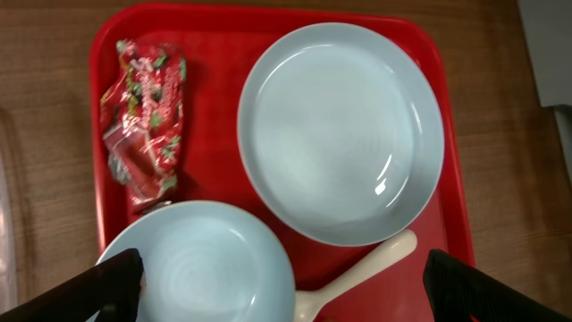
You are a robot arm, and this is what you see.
What's the camera's distance to the candy wrapper?
Answer:
20.2 centimeters
Give me the depth of the red tray.
Answer:
23.7 centimeters
Can you tell how far the plate at pixel (340, 125) is from the camera?
Answer:
25.6 centimeters
I'm curious how long the candy wrapper is.
Answer:
11.7 centimeters
